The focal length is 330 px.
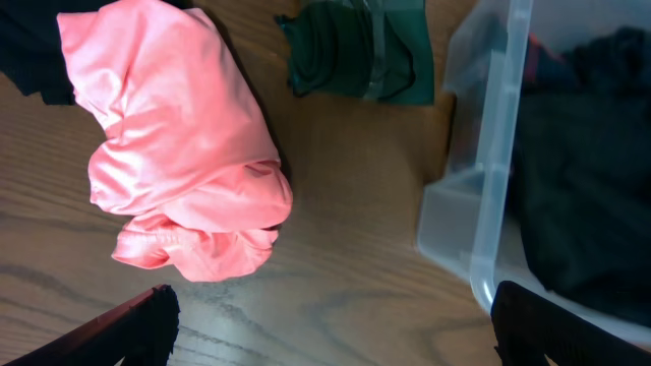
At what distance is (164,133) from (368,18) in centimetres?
18.9

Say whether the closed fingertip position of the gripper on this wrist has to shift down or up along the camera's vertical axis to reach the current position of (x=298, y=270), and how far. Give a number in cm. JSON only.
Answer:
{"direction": "down", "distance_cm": 4.7}

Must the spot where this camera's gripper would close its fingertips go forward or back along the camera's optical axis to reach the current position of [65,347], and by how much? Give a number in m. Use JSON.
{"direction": "back", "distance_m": 0.034}

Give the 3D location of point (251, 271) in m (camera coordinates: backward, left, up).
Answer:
(-0.277, 0.064, -0.074)

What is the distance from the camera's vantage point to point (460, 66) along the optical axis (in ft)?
1.08

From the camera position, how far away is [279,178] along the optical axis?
261 millimetres

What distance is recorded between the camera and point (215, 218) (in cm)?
24.8

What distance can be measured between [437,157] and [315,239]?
0.489 feet

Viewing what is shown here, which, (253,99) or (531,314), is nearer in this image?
(531,314)

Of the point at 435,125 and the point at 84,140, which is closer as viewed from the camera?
the point at 84,140

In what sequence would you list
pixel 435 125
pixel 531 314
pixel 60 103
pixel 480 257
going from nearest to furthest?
pixel 531 314 → pixel 480 257 → pixel 60 103 → pixel 435 125

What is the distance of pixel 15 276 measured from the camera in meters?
0.27

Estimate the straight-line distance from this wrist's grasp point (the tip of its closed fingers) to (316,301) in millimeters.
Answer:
225

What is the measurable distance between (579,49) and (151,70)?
388 mm

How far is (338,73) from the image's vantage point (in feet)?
0.88

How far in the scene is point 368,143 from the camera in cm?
32.5

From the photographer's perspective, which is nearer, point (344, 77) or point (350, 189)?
point (344, 77)

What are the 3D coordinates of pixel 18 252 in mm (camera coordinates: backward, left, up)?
(-269, 254, -57)

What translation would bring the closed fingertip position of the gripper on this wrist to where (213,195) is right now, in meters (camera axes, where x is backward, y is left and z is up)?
(-0.150, 0.084, 0.025)

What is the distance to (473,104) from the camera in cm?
30.9

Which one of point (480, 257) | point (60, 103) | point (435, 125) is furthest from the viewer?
point (435, 125)

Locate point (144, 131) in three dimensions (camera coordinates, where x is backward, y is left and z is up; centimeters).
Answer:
(-24.3, 13.5, 3.9)

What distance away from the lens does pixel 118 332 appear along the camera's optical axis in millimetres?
71

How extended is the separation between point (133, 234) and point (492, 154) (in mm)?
257

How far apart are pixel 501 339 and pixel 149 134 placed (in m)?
0.25

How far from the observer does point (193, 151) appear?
9.82 inches

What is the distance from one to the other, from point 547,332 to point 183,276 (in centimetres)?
25.8
